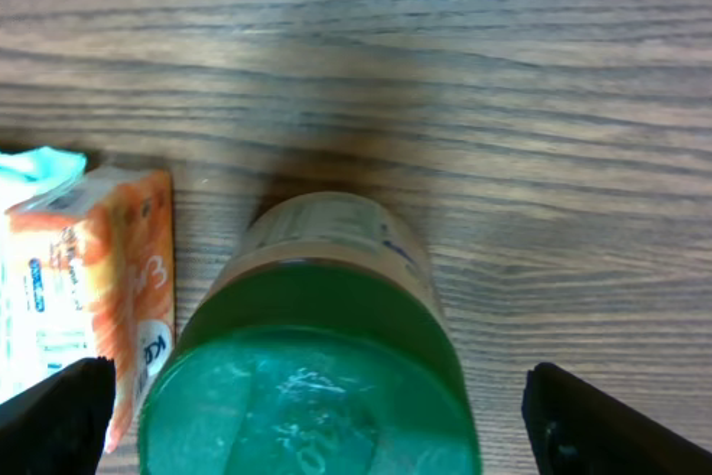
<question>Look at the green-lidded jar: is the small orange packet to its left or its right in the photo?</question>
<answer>Left.</answer>
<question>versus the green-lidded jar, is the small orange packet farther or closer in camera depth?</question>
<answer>Farther.</answer>
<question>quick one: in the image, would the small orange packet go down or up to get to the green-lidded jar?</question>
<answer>Down.</answer>
